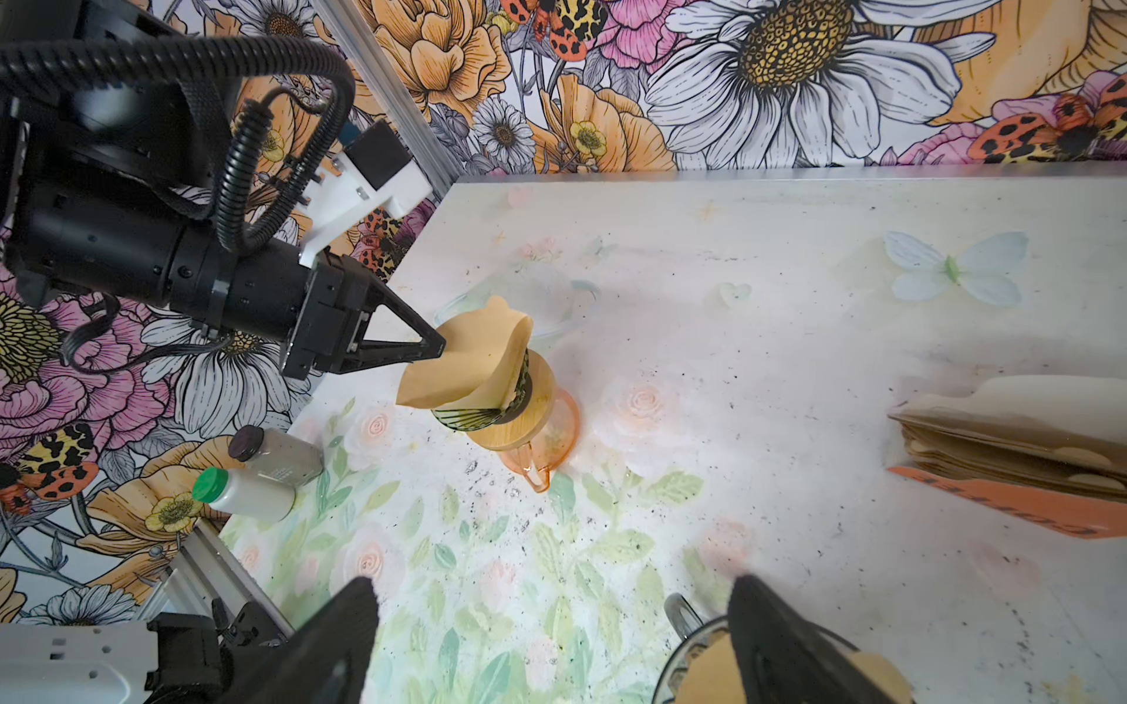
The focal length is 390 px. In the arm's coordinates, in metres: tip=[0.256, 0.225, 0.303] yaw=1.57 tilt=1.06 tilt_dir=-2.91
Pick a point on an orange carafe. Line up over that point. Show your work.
Orange carafe: pixel (558, 433)
Where the gripper would land: (683, 620)
Error right in the picture ~ -0.096 m
Error up in the picture ~ 0.161 m
Picture right, in the arm's axes = (cos(yaw), sin(yaw)) = (cos(1.57), sin(1.57)) = (0.001, 1.000)
Picture up, in the arm's axes = (-sin(yaw), cos(yaw)) = (-1.000, 0.001)
Move = error right * picture right + error up * picture up = -0.096 * (0.001, 1.000) + 0.161 * (-1.000, 0.001) = (-0.161, -0.096) m
Target = tip + move = (0.256, 0.225) + (-0.161, -0.096) = (0.095, 0.129) m
Distance to move = sqrt((-0.161)**2 + (-0.096)**2) = 0.187 m
Lined up to begin with (within 0.02 m)? 0.187 >= 0.02, so no
